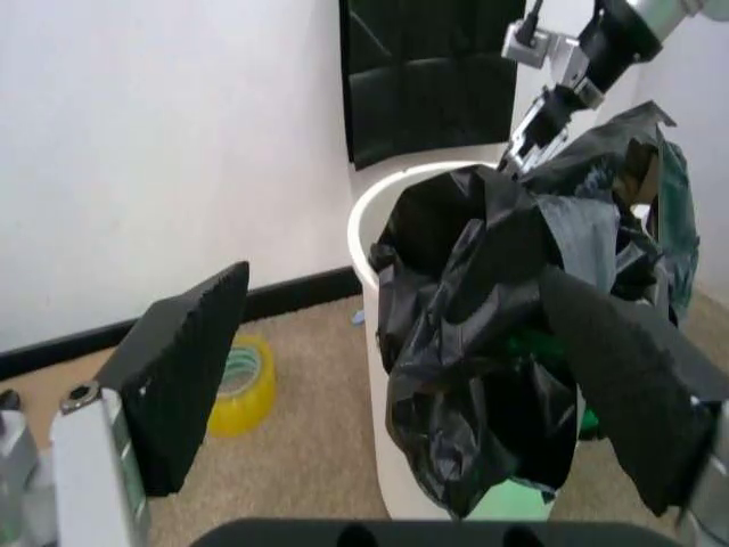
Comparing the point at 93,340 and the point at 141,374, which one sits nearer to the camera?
the point at 141,374

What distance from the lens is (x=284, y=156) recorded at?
577 millimetres

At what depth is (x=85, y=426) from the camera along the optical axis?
2.59 inches

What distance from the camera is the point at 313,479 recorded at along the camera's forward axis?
47.7cm

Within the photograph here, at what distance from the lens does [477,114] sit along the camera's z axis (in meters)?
0.626

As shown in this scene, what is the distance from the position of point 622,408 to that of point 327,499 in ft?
1.386

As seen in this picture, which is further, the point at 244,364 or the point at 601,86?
the point at 244,364

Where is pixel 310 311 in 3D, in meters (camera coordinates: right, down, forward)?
(-0.099, 0.049, 0.688)

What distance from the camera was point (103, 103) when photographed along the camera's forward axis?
0.483m

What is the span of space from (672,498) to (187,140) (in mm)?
580

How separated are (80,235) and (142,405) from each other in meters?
0.585

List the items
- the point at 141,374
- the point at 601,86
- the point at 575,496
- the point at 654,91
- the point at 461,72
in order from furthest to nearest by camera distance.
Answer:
the point at 654,91 > the point at 461,72 > the point at 575,496 > the point at 601,86 > the point at 141,374

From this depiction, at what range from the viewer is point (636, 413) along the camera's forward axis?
0.091 metres

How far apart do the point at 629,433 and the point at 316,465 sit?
44.7 cm

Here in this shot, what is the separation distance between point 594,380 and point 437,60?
0.546 metres

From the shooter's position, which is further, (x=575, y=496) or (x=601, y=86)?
(x=575, y=496)

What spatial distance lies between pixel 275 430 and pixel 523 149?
41.9cm

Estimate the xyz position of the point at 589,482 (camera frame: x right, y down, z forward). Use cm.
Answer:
(28.9, 19.7, 46.9)

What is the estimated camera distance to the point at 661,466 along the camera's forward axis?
85 millimetres

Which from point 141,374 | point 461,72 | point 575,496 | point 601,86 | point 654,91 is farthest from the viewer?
point 654,91

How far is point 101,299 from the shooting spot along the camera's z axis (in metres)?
0.565

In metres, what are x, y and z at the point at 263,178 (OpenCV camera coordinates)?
(-0.157, -0.116, 0.579)

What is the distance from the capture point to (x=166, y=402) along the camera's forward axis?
0.267 ft
